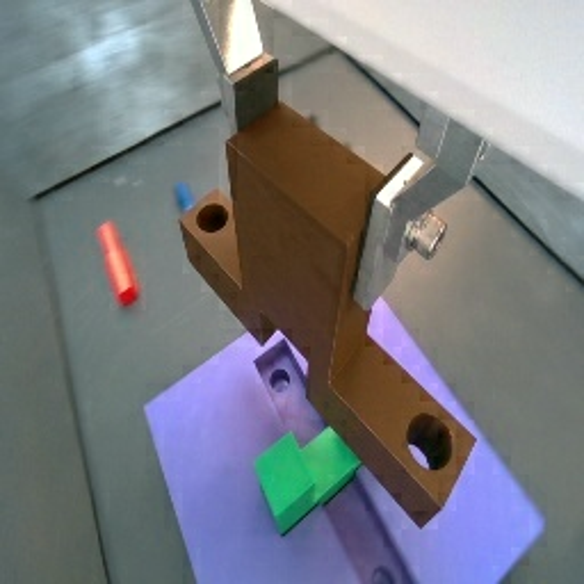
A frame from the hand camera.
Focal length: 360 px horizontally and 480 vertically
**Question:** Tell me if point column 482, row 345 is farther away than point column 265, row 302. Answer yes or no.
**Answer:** Yes

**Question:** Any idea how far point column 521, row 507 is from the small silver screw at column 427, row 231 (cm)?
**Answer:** 23.8 centimetres

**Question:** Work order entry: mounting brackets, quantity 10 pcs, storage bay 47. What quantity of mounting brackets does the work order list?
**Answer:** 10 pcs

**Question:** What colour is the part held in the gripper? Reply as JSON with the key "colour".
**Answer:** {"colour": "brown"}

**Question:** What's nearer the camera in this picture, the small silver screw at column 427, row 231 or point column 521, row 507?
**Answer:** The small silver screw at column 427, row 231

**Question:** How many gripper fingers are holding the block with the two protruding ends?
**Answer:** Two gripper fingers are holding it.

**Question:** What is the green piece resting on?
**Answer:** The green piece is resting on the purple base.

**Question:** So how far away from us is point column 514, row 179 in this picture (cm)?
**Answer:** 45.3 centimetres

